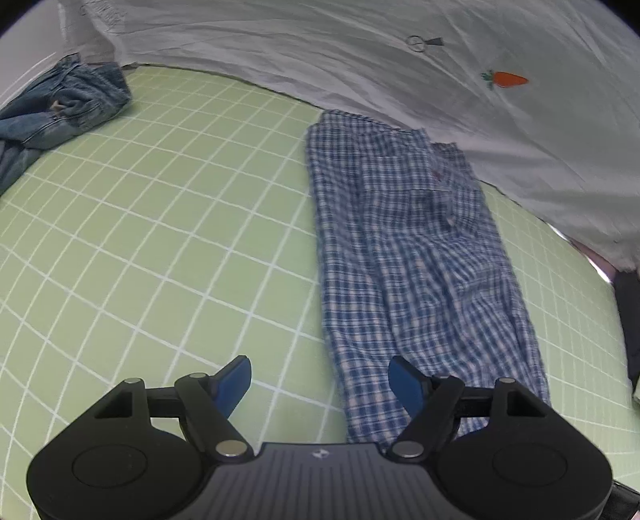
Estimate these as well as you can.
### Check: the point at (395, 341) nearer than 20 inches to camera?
Yes.

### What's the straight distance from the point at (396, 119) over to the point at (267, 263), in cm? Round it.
Around 33 centimetres.

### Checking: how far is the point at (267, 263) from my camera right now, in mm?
Around 254 millimetres.

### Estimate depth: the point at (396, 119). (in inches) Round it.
Around 16 inches.

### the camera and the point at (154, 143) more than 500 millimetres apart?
No.

